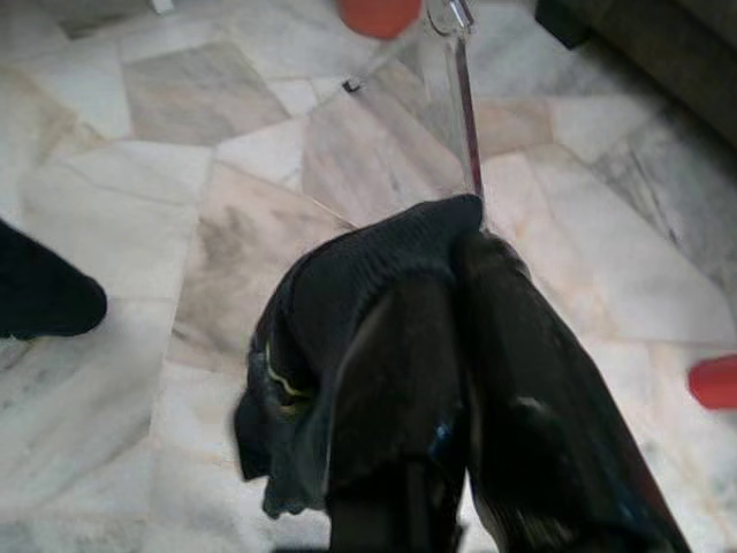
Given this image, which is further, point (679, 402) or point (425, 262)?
point (679, 402)

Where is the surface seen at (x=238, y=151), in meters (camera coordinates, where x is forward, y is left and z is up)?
(0.866, 0.242, 0.220)

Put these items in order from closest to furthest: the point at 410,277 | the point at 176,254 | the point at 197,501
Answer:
1. the point at 410,277
2. the point at 197,501
3. the point at 176,254

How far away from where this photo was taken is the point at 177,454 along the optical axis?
656 mm

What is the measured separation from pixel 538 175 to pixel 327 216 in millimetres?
407

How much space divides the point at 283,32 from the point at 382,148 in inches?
13.77

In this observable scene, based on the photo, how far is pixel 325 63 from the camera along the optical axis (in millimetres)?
956

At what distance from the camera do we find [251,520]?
2.071 ft

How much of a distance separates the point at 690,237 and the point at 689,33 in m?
0.349

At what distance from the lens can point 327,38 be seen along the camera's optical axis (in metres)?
0.983

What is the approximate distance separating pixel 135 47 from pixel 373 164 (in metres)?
0.544

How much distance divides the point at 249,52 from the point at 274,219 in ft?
1.280

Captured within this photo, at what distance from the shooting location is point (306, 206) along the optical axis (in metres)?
0.831

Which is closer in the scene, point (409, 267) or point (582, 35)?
point (409, 267)

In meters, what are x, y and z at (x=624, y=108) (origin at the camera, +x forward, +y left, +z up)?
(0.958, -0.524, 0.331)

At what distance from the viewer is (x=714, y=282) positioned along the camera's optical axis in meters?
0.833

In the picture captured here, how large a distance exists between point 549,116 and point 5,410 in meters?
1.053

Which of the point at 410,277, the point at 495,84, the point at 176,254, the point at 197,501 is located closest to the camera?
the point at 410,277

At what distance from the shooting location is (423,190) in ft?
2.815

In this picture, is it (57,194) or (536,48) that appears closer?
(57,194)

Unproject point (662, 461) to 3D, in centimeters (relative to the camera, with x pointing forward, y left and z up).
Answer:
(70.4, -44.3, -28.9)

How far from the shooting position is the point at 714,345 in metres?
0.793

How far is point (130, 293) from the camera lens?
2.460 feet
